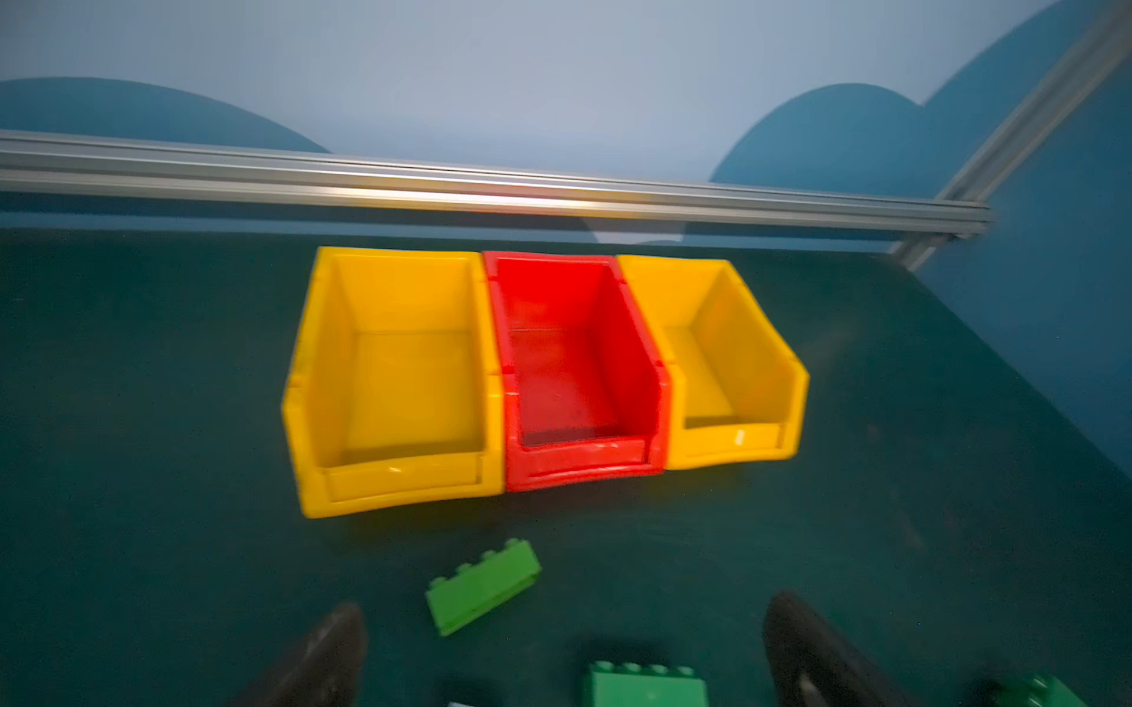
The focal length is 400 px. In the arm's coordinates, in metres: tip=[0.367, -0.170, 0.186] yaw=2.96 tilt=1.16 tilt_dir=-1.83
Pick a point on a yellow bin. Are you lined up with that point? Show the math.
Yellow bin: at (395, 386)
Spot straight below the gripper: (500, 668)
Error right in the image ≈ -0.100 m
Error up in the image ≈ 0.173 m
Image right, in the arm's axes = (cos(yaw), sin(yaw)) = (cos(2.96), sin(2.96)) = (-0.984, 0.181)
Image up, in the arm's axes = (-sin(yaw), cos(yaw)) = (-0.181, -0.984)
Move = error right * image right + error up * image up = -0.100 * (-0.984, 0.181) + 0.173 * (-0.181, -0.984) = (0.067, -0.188) m
Target = tip + move = (0.367, -0.170) + (0.067, -0.188) = (0.434, -0.358) m
Length of the move = sqrt(0.067^2 + (-0.188)^2) = 0.200 m
Lined up (within 0.02 m)? 0.200 >= 0.02, so no
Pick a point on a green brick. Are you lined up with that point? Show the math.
Green brick: at (461, 597)
Spot straight below the gripper: (500, 668)
Error right in the image ≈ -0.026 m
Error up in the image ≈ 0.029 m
Image right, in the arm's axes = (cos(yaw), sin(yaw)) = (cos(2.96), sin(2.96)) = (-0.984, 0.181)
Image up, in the arm's axes = (-sin(yaw), cos(yaw)) = (-0.181, -0.984)
Move = error right * image right + error up * image up = -0.026 * (-0.984, 0.181) + 0.029 * (-0.181, -0.984) = (0.020, -0.033) m
Target = tip + move = (0.367, -0.170) + (0.020, -0.033) = (0.387, -0.203) m
Length of the move = sqrt(0.020^2 + (-0.033)^2) = 0.039 m
Lined up (within 0.02 m)? 0.039 >= 0.02, so no
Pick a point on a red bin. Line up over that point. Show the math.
Red bin: at (587, 393)
Spot straight below the gripper: (500, 668)
Error right in the image ≈ 0.058 m
Error up in the image ≈ 0.183 m
Image right, in the arm's axes = (cos(yaw), sin(yaw)) = (cos(2.96), sin(2.96)) = (-0.984, 0.181)
Image up, in the arm's axes = (-sin(yaw), cos(yaw)) = (-0.181, -0.984)
Move = error right * image right + error up * image up = 0.058 * (-0.984, 0.181) + 0.183 * (-0.181, -0.984) = (-0.090, -0.170) m
Target = tip + move = (0.367, -0.170) + (-0.090, -0.170) = (0.277, -0.340) m
Length of the move = sqrt((-0.090)^2 + (-0.170)^2) = 0.192 m
Lined up to begin with (within 0.02 m)? 0.192 >= 0.02, so no
